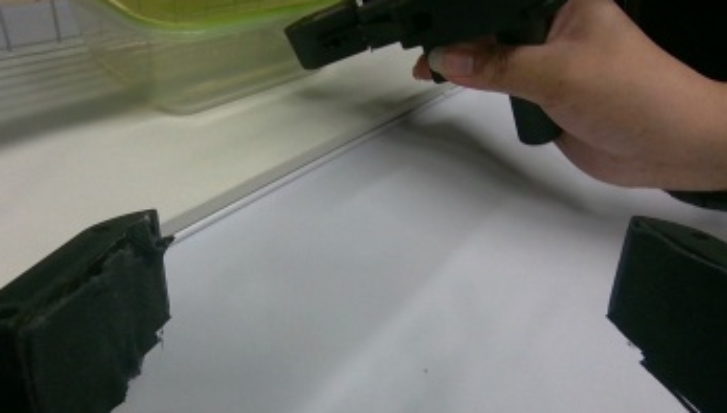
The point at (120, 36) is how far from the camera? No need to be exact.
207 mm.
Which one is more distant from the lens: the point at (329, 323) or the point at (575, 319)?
The point at (575, 319).
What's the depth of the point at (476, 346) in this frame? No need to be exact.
186 mm.
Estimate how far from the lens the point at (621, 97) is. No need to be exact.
210 mm.
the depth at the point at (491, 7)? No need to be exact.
191 mm.
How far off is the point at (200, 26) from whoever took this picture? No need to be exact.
198 mm.
